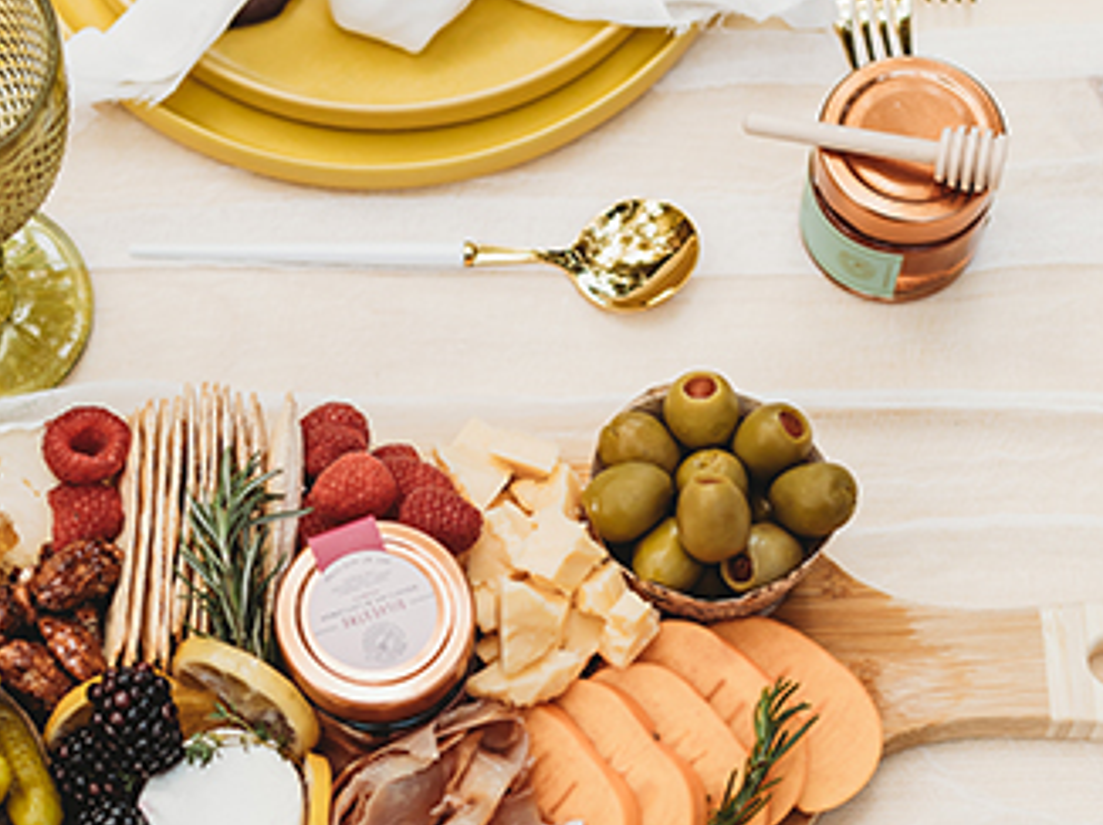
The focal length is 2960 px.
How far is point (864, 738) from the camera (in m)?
0.928
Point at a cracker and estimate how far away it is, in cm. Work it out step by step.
Location: (126, 549)
Endpoints: (113, 664), (140, 417)
Apparent span = √((140 − 113)² + (664 − 417)²) = 248 px
Physical span ≈ 7.7 cm
Depth = focal length × physical span / apparent span = 2960 × 7.7 / 248 = 91.9 cm
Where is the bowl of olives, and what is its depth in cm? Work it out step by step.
Location: (715, 498)
Endpoints: (593, 458), (830, 535)
Apparent span = √((830 − 593)² + (535 − 458)²) = 249 px
Physical span ≈ 7.8 cm
Depth = focal length × physical span / apparent span = 2960 × 7.8 / 249 = 92.7 cm
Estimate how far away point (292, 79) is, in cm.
101.4
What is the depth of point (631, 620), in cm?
92.6
